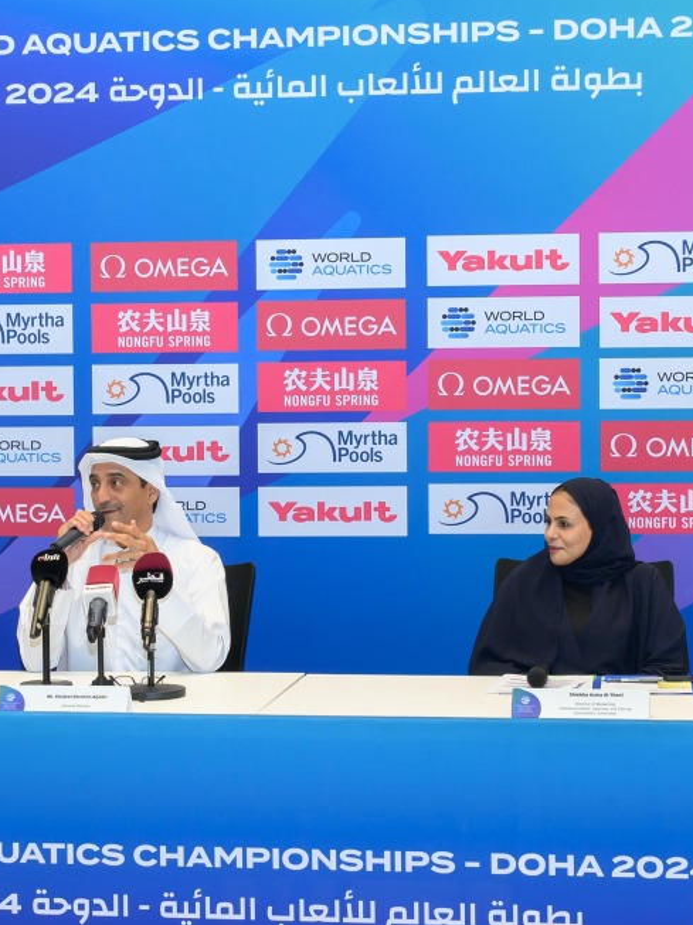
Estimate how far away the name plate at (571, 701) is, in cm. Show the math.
Edge pixels: (511, 703), (650, 703)
True size parallel to the image plane ≈ 26.8 cm
Size in pixels = 650 - 511 = 139 px
Focal length ≈ 1790 px
Distance from the camera = focal length * true size / size in pixels = 1790 * 26.8 / 139 = 345.1 cm
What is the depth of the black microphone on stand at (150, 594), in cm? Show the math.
Edge pixels: (158, 551), (158, 700)
True size parallel to the image plane ≈ 30.1 cm
Size in pixels = 700 - 551 = 149 px
Distance from the camera = focal length * true size / size in pixels = 1790 * 30.1 / 149 = 361.6 cm
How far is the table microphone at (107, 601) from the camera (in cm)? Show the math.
Edge pixels: (95, 564), (95, 643)
True size parallel to the image plane ≈ 18.6 cm
Size in pixels = 643 - 564 = 79 px
Distance from the camera = focal length * true size / size in pixels = 1790 * 18.6 / 79 = 421.4 cm
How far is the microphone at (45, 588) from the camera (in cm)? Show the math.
Edge pixels: (41, 550), (38, 638)
True size parallel to the image plane ≈ 17.7 cm
Size in pixels = sqrt((41 - 38)^2 + (638 - 550)^2) = 88 px
Distance from the camera = focal length * true size / size in pixels = 1790 * 17.7 / 88 = 360.0 cm
